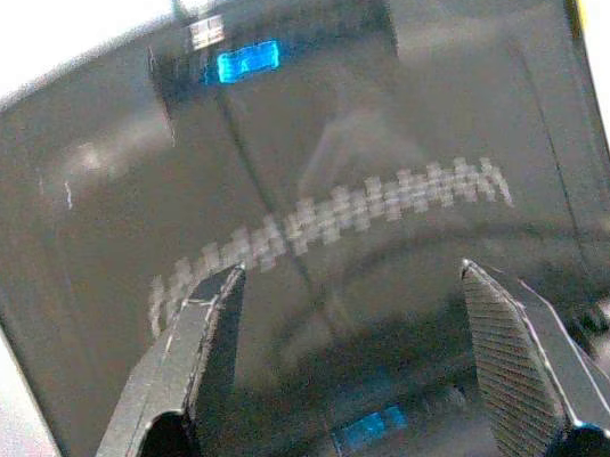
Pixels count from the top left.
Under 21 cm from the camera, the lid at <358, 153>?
No
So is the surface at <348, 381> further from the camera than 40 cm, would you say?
No
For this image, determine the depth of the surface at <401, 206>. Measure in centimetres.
31.6 cm
